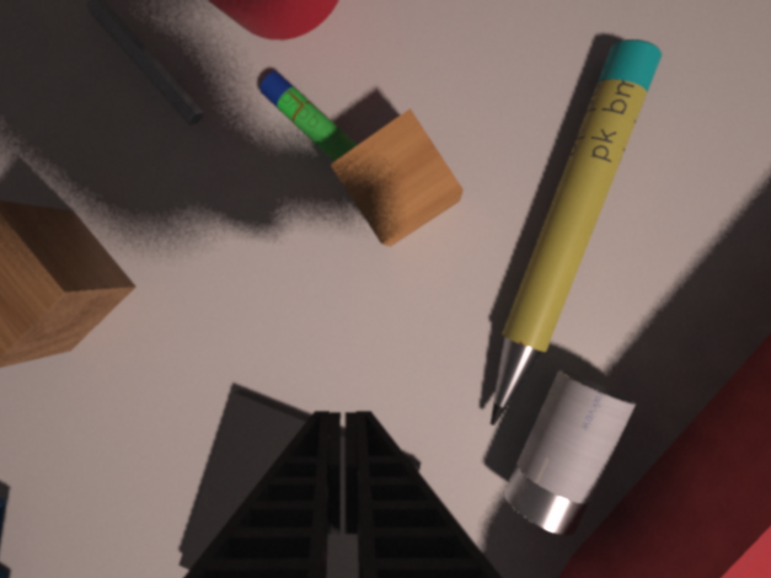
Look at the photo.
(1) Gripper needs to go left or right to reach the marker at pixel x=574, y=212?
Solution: Right.
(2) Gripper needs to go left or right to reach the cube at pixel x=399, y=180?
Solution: Right.
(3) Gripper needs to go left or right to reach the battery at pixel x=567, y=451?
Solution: Right.
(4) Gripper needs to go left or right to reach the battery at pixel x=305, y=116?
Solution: Left.
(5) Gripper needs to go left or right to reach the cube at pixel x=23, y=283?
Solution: Left.
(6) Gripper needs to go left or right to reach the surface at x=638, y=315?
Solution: Right.
